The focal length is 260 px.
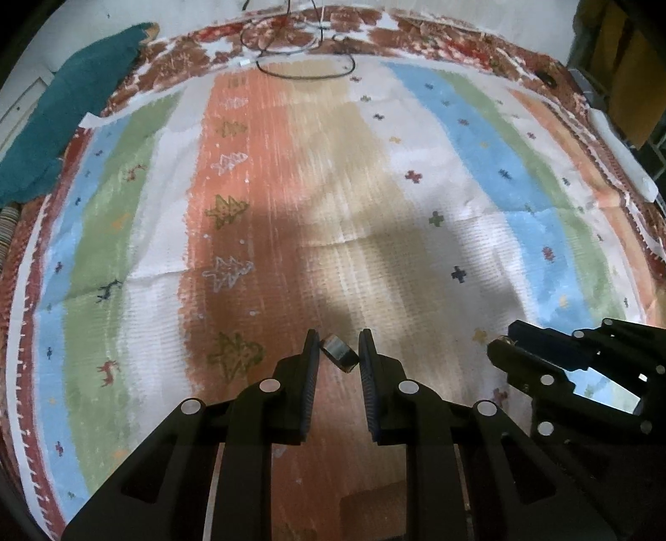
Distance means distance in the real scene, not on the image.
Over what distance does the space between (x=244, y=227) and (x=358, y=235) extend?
0.10 metres

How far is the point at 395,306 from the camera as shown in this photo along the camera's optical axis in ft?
0.64

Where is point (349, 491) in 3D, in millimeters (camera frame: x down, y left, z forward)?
(156, -11, 133)

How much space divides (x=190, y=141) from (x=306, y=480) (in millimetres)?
372

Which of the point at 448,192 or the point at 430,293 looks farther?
the point at 448,192

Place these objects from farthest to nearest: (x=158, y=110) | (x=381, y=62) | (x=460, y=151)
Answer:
(x=381, y=62)
(x=158, y=110)
(x=460, y=151)

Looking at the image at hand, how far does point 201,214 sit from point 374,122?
231 millimetres

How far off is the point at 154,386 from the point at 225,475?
17.0 centimetres

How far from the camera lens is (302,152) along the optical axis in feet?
0.85

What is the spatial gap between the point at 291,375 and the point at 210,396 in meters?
0.11

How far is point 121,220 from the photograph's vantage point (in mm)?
216

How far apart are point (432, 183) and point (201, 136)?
0.929 feet

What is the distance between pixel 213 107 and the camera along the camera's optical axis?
0.970 ft

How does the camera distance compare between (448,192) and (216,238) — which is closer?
(216,238)

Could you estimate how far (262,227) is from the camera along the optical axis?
0.22 meters

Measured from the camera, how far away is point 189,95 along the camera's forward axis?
0.32 meters

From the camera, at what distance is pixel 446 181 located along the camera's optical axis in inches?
9.84

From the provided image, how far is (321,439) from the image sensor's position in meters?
0.15

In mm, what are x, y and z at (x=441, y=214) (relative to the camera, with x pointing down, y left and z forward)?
(-54, -104, 230)

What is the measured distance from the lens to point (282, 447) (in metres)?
0.14

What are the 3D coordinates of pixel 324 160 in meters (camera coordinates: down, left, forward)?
(-0.114, 0.009, 0.254)

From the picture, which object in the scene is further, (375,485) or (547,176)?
(547,176)

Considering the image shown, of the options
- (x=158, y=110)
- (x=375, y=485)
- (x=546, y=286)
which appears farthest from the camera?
(x=158, y=110)
